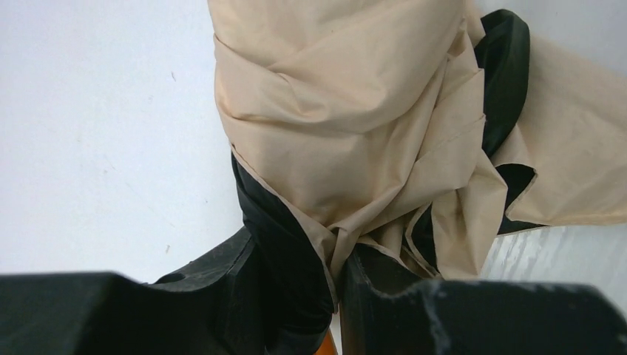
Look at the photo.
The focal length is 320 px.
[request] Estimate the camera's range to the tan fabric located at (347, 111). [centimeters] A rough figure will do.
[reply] 9 centimeters
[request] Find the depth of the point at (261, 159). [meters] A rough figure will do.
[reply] 0.10 meters
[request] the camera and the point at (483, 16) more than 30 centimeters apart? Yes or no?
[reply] no
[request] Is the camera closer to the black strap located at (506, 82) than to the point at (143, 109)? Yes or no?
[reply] yes
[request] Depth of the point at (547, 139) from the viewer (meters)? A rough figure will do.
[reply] 0.12 meters
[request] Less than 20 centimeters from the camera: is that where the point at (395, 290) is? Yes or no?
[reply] yes
